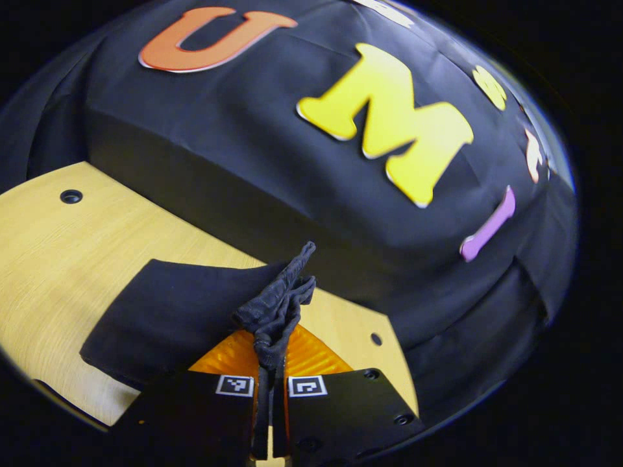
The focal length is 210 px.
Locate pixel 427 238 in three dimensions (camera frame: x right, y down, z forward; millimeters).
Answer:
(301, 13, 477)

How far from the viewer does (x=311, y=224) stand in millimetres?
414

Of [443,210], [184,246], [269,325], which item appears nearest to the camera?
[269,325]

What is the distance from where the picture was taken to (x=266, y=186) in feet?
1.184

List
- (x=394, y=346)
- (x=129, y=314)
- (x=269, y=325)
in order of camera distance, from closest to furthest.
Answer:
(x=269, y=325)
(x=129, y=314)
(x=394, y=346)

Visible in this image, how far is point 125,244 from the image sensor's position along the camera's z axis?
25.9cm

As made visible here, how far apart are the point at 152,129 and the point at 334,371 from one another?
0.469 metres

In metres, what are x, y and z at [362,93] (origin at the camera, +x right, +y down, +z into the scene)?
(0.108, -0.289, 0.291)

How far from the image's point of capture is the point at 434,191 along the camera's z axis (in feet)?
1.347

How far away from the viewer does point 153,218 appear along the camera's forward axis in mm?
346

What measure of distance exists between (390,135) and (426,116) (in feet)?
0.372

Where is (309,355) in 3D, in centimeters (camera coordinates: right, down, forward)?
(0.1, 6.4, 8.2)

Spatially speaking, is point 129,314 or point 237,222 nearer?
point 129,314

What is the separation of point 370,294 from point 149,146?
701 mm

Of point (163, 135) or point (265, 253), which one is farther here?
point (265, 253)

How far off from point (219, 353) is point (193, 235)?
39.0 cm

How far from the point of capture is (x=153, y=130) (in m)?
0.264

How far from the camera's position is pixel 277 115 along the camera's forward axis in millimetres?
301

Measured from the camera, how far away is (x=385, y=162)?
1.194 ft

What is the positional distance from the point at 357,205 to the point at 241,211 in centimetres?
22.8

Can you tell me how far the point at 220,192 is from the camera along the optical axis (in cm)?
35.7

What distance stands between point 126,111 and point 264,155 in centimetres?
34.0

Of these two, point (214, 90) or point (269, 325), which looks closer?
point (269, 325)
